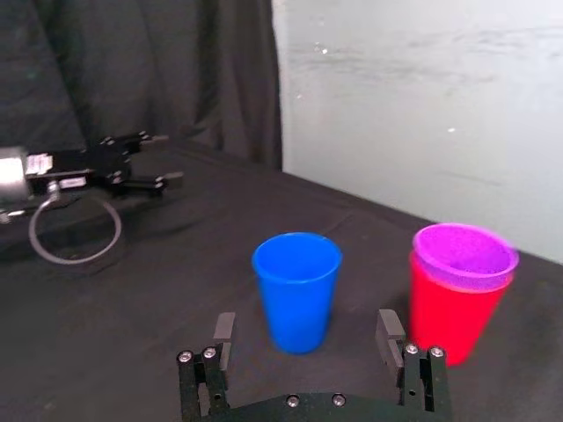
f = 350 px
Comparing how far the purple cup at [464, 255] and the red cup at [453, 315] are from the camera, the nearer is the red cup.
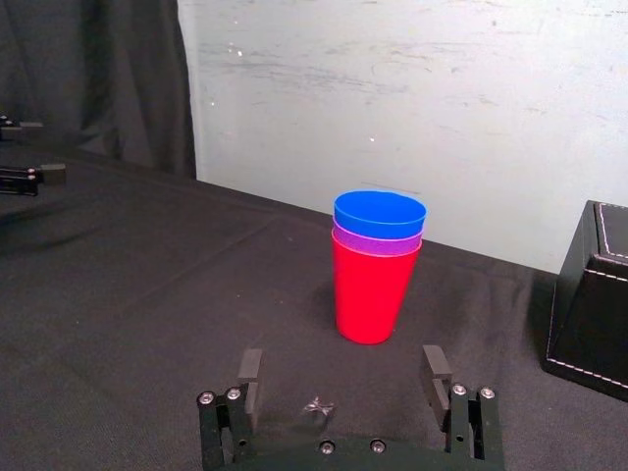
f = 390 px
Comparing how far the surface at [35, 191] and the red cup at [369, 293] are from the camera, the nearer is the red cup at [369, 293].
